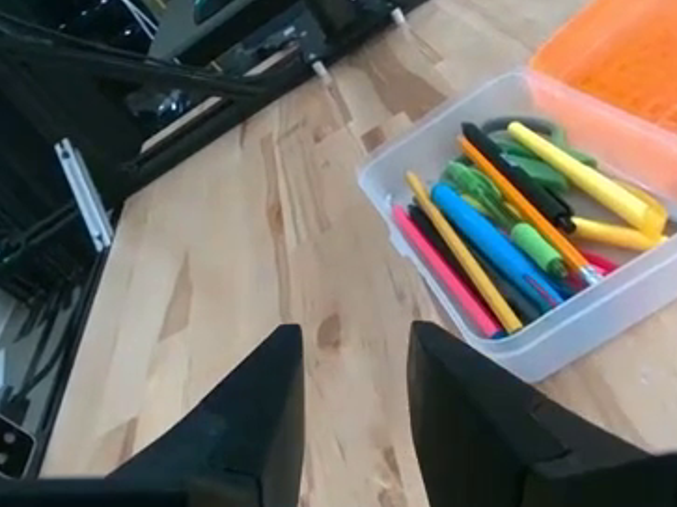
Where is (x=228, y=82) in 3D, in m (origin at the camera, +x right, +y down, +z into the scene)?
(-0.135, -0.209, 0.730)

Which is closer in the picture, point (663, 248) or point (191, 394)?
point (663, 248)

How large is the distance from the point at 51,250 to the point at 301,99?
427mm

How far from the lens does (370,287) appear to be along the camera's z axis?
0.386 m

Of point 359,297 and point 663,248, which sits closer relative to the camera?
point 663,248

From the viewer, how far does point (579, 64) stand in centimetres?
41.5

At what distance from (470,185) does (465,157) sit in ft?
0.157

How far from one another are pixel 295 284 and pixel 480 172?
149mm

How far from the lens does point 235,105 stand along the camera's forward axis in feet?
2.458

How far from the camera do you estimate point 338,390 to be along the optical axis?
33.7 centimetres

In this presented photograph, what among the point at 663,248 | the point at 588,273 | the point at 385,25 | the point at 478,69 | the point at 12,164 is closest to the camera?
the point at 663,248

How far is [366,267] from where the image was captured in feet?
1.327

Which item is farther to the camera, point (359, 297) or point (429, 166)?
point (429, 166)

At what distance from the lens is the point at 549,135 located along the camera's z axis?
388 mm

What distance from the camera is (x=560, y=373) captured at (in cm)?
27.4

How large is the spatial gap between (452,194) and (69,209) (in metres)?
0.628

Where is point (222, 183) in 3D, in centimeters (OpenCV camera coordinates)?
(-12.4, -7.5, 64.0)

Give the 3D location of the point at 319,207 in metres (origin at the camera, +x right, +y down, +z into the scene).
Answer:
(-0.016, -0.037, 0.493)

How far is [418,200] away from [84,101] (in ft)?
1.739

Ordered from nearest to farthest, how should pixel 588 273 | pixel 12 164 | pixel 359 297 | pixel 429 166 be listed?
pixel 588 273, pixel 359 297, pixel 429 166, pixel 12 164

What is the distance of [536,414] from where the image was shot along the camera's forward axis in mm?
71

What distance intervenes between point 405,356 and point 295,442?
0.824ft

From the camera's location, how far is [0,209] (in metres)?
2.879
